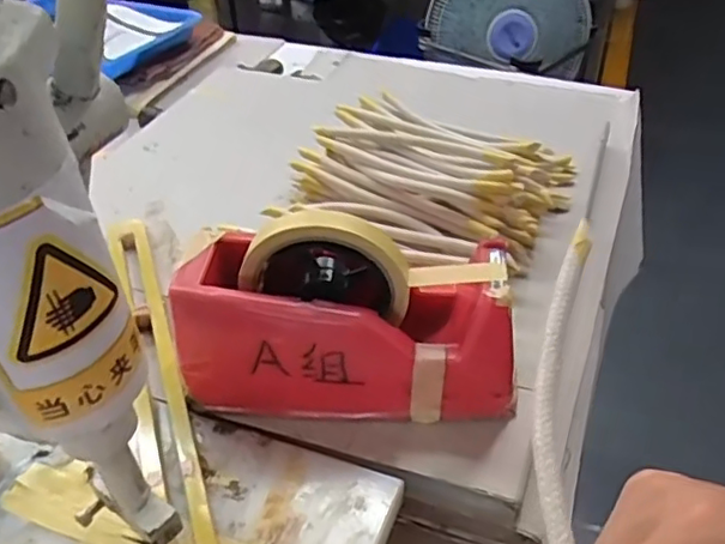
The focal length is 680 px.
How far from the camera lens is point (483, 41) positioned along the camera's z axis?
5.395 feet

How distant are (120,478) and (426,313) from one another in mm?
201

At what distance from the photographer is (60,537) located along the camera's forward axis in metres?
0.376

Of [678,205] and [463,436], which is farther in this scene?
[678,205]

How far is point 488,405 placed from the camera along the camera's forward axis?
1.330ft

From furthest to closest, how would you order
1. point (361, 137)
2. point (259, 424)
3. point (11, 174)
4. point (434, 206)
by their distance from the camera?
point (361, 137) > point (434, 206) > point (259, 424) > point (11, 174)

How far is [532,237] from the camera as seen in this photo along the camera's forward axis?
0.522 m

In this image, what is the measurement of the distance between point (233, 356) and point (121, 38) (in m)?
0.659

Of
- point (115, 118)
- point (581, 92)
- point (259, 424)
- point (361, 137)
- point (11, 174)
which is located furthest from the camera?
point (581, 92)

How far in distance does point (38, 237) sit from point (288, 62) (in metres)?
0.756

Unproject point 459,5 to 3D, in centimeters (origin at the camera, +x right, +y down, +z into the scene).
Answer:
(23.6, -64.8, 164.3)

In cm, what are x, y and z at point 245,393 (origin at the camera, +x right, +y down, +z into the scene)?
(-7.0, 7.3, 41.3)

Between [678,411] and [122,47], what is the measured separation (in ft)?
5.925

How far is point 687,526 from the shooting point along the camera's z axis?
0.225 meters

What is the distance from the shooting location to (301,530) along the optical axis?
0.370 metres

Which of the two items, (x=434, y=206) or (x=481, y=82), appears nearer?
(x=434, y=206)

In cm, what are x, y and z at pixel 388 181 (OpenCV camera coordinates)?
(2.1, -7.1, 53.1)

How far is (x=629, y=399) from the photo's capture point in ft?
5.988

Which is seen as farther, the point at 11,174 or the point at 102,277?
the point at 102,277

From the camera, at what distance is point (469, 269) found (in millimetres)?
382

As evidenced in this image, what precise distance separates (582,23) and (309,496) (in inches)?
60.29

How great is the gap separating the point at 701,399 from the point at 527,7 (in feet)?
4.045

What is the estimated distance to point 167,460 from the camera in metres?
0.403
